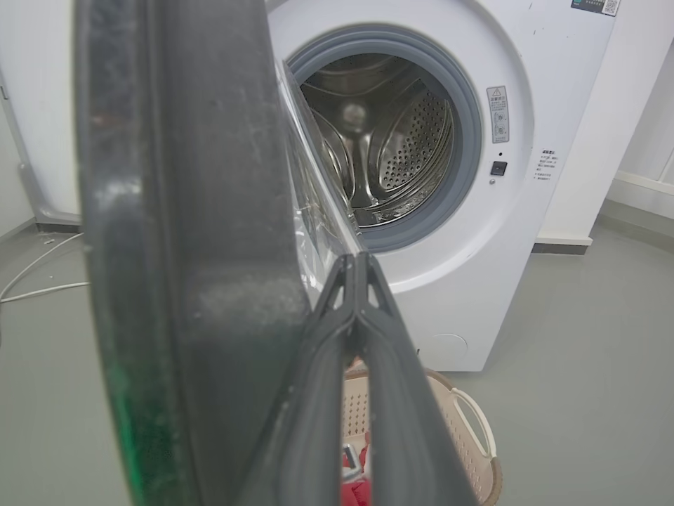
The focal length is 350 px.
what depth is point column 541, row 129 at
Use millimeters. A rough figure will do. Leave out the unit.
474
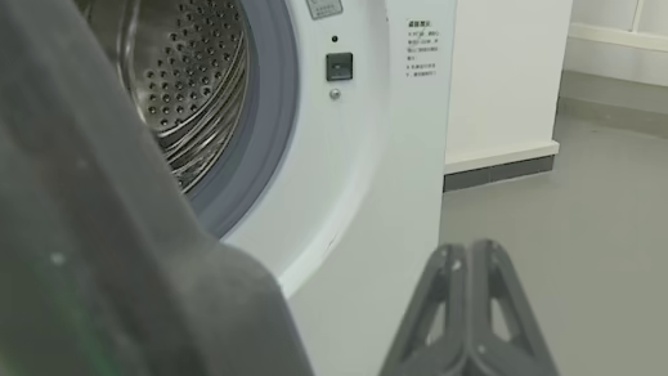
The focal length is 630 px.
what depth is point column 640, row 225 at
Use millimeters. A rough figure will do. Leave out the unit.
1154
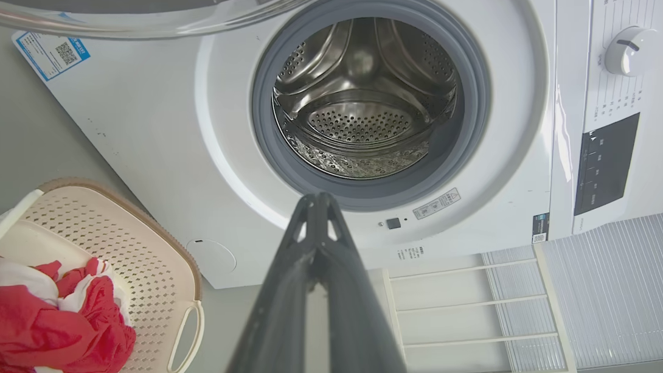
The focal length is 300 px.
what depth is point column 404, row 59 at
Use millimeters. A rough figure will do. Leave out the unit.
726
